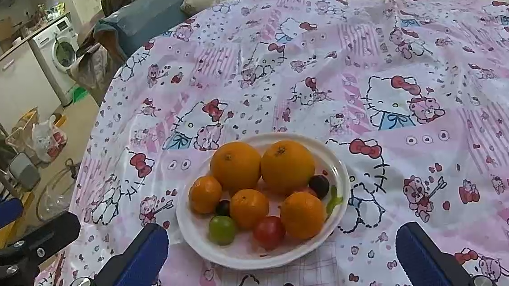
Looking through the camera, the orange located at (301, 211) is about 25.4 cm away.
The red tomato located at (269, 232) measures 3.0 cm across.
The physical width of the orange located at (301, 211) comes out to 4.4 cm.
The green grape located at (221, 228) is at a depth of 27.9 cm.
